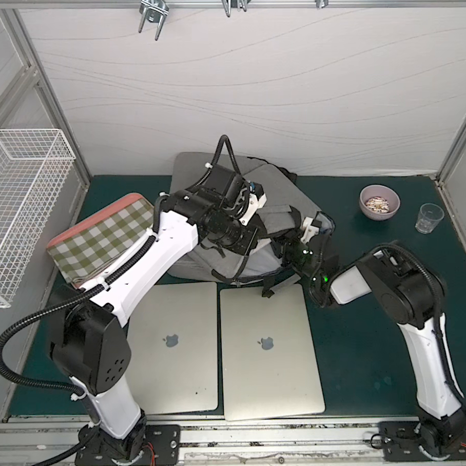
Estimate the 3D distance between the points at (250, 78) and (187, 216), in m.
0.56
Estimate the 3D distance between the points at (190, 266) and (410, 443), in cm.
60.6
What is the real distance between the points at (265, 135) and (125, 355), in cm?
80.4
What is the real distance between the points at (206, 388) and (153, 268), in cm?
43.5
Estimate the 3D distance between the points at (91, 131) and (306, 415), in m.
0.95
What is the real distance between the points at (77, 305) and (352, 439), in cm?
62.4
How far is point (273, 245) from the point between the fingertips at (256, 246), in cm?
13.1
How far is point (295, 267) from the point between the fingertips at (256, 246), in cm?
13.8
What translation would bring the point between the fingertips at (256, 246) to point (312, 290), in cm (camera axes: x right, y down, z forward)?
12.8, 10.3, 2.4
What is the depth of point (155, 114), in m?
1.07
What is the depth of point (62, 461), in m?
0.61
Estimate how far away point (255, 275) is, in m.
0.92
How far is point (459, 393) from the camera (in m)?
0.65
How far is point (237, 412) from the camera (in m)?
0.79
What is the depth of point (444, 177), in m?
1.25
